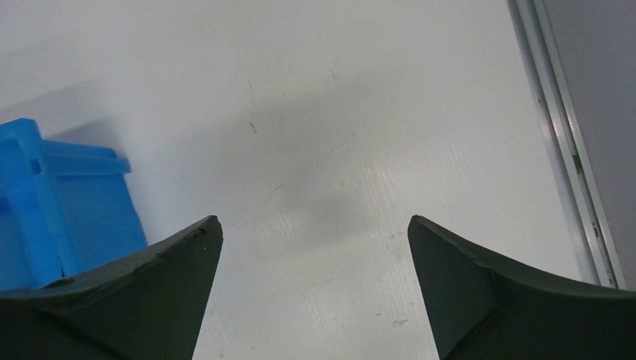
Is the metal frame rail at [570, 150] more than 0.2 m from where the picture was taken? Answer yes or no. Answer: Yes.
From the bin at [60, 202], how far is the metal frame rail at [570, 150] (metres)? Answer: Close to 0.484 m.
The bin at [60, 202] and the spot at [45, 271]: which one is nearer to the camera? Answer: The bin at [60, 202], it seems.
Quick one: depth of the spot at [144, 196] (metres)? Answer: Roughly 0.348 m from the viewpoint.
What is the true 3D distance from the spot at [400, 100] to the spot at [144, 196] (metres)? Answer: Somewhere around 0.293 m.
